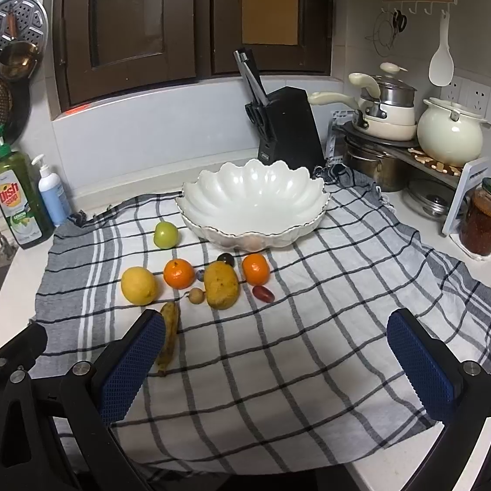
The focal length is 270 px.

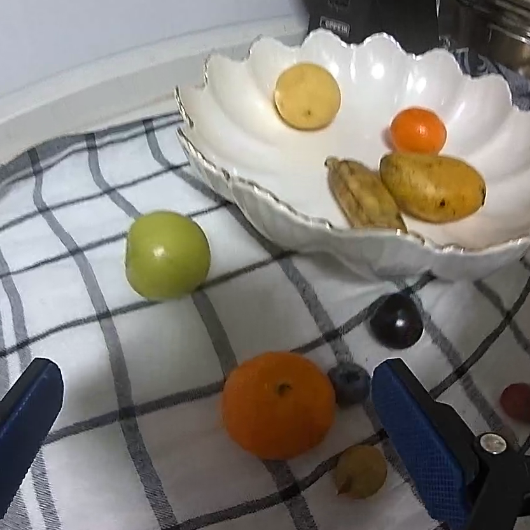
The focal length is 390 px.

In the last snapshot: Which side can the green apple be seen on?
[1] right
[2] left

[2]

